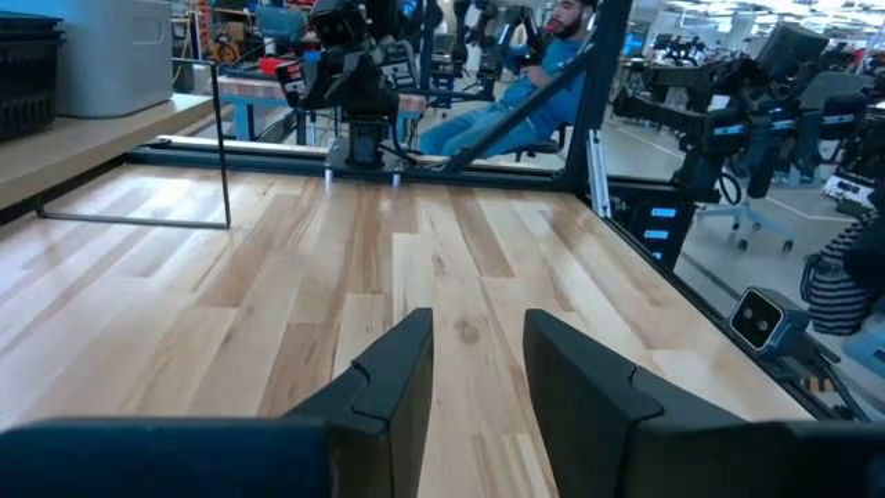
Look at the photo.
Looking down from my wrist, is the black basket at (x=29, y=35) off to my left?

yes

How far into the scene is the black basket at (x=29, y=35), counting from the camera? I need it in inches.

10.4

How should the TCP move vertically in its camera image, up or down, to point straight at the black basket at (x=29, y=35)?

up

